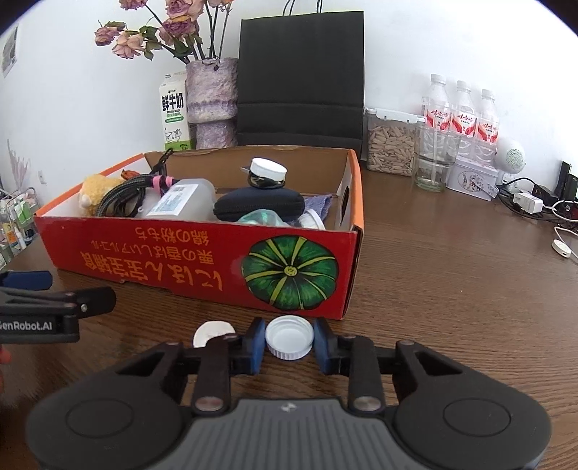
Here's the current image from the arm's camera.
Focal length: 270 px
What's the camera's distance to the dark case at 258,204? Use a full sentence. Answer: The camera sees the dark case at 258,204 at a depth of 0.196 meters.
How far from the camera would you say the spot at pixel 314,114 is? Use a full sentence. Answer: Along the camera's viewing axis, the spot at pixel 314,114 is 0.461 meters out.
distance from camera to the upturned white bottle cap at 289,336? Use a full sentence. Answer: From where the picture was taken, the upturned white bottle cap at 289,336 is about 0.129 meters away.
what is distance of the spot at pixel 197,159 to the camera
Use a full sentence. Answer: Along the camera's viewing axis, the spot at pixel 197,159 is 0.369 meters out.
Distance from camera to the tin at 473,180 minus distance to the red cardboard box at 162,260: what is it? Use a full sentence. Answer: Along the optical axis, the tin at 473,180 is offset behind the red cardboard box at 162,260 by 0.229 meters.
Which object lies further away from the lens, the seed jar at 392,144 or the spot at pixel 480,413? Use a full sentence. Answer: Depth comparison of the seed jar at 392,144 and the spot at pixel 480,413: the farther is the seed jar at 392,144.
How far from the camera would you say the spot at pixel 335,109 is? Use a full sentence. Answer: The camera sees the spot at pixel 335,109 at a depth of 0.443 meters.
